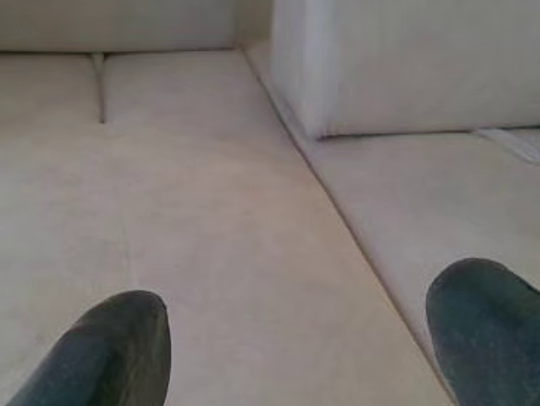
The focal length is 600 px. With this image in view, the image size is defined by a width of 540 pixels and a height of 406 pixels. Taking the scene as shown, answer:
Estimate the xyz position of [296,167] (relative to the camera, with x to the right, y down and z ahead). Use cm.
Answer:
(3.7, -4.9, 87.1)

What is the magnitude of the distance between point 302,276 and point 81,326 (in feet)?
1.979

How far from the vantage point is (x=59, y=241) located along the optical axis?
2.182 feet

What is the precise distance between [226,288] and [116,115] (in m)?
0.407

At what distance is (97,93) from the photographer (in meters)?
0.955

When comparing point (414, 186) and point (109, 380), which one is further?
point (414, 186)

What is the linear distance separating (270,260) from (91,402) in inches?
24.77

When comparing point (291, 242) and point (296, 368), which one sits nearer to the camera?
point (296, 368)

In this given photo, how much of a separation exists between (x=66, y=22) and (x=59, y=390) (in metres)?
1.074

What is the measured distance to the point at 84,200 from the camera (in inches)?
29.29

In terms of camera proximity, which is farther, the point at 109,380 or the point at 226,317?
the point at 226,317

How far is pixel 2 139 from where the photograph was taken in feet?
2.748

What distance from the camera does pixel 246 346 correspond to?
22.31 inches

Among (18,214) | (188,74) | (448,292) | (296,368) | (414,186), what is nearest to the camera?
(448,292)

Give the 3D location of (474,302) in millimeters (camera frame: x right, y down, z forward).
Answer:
(31, 15, 90)

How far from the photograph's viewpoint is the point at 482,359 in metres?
0.085

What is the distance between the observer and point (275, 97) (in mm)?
1013

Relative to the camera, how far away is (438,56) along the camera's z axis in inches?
36.19

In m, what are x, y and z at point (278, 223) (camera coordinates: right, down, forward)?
(0.011, 0.027, 0.762)

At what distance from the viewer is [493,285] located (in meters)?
0.091

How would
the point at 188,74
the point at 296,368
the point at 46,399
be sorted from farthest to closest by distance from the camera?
the point at 188,74 → the point at 296,368 → the point at 46,399

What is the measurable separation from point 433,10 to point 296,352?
0.577 m

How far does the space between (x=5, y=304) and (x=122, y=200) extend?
0.727 feet
